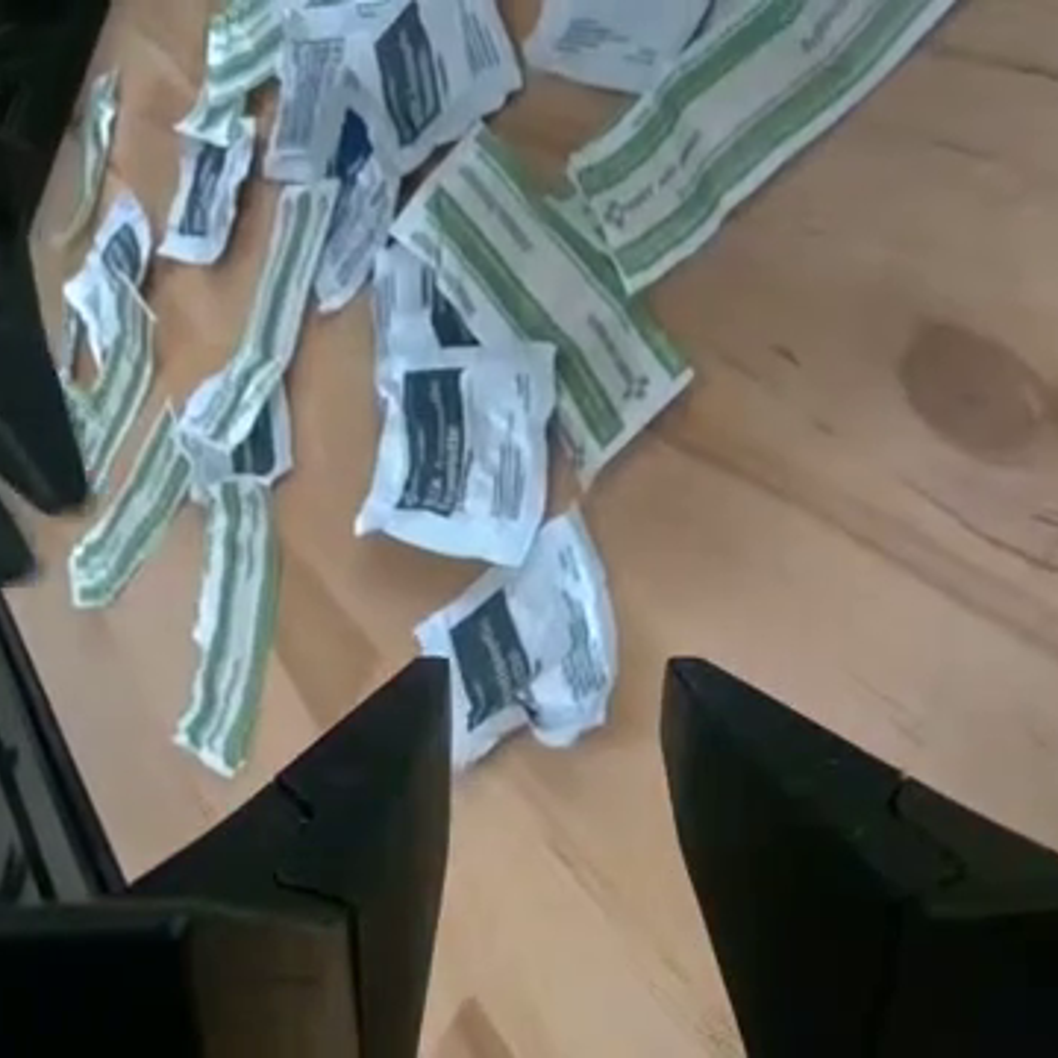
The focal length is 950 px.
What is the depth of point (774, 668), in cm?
16.6
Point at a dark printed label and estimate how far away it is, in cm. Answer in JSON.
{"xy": [433, 386], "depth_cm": 23.1}
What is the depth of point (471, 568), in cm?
22.1
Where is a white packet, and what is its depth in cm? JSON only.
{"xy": [524, 636], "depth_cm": 20.3}
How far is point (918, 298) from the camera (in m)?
0.158
